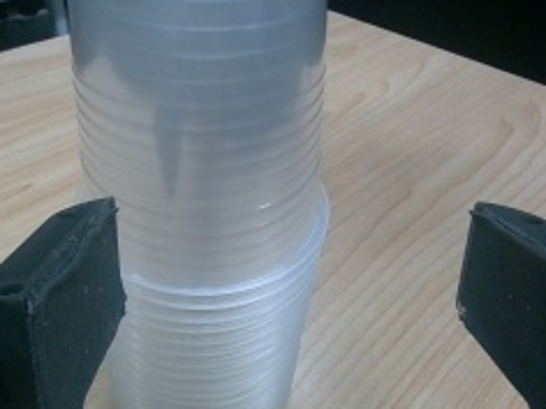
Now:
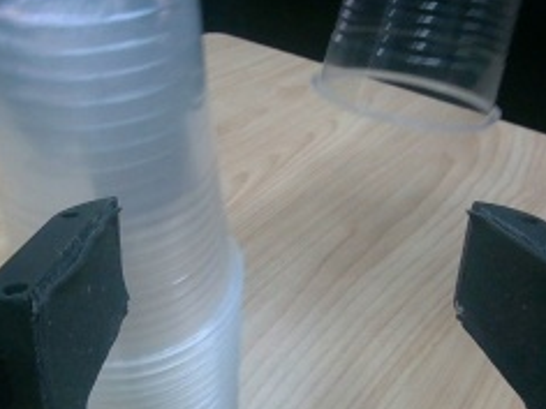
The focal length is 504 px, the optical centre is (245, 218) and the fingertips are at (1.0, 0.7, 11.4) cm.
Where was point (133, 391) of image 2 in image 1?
[194, 325]
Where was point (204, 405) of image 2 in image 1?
[266, 356]
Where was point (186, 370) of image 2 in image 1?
[254, 312]
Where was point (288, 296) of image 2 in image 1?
[341, 254]
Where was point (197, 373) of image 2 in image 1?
[265, 318]
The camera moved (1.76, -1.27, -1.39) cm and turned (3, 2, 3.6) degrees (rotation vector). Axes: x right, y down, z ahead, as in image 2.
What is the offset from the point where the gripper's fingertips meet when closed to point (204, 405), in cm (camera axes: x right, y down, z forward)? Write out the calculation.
Match in image 1: (266, 356)
Lens distortion: small
Without the rotation = (266, 356) rotated by (-3, -2, -3.6) degrees = (258, 384)
Disparity in x = 258 - 204 = 54 px
Pixels from centre = 258 - 245 = 13 px
Depth = (focal length * move right - pixels from centre * move ahead) / disparity = (504 * 1.76 - 13 * (-1.39)) / 54 = (887.04 - (-18.07)) / 54 = 905.11 / 54 = 16.8 cm
Right of the camera = (x - centre x) * depth / focal length = (204 - 245) * 16.8 / 504 = -1.4 cm
Down from the camera = (y - centre y) * depth / focal length = (405 - 218) * 16.8 / 504 = 6.2 cm
From the fingertips = (right, down, depth) - fingertips = (-1.4, 6.2, 16.8) - (1.0, 0.7, 11.4) = (-2.4, 5.5, 5.4) cm
Would closing now pinch that exact spot? no
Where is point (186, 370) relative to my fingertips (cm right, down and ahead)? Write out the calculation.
Match in image 1: (254, 312)
Lens distortion: small
Without the rotation = (254, 312) rotated by (-3, -2, -3.6) degrees = (243, 339)
Disparity in x = 243 - 186 = 57 px
Pixels from centre = 243 - 245 = -2 px
Depth = (focal length * move right - pixels from centre * move ahead) / disparity = (504 * 1.76 - (-2) * (-1.39)) / 57 = (887.04 - 2.78) / 57 = 884.26 / 57 = 15.5 cm
Right of the camera = (x - centre x) * depth / focal length = (186 - 245) * 15.5 / 504 = -1.8 cm
Down from the camera = (y - centre y) * depth / focal length = (370 - 218) * 15.5 / 504 = 4.7 cm
From the fingertips = (right, down, depth) - fingertips = (-1.8, 4.7, 15.5) - (1.0, 0.7, 11.4) = (-2.8, 4.0, 4.1) cm
Would closing now pinch that exact spot? no
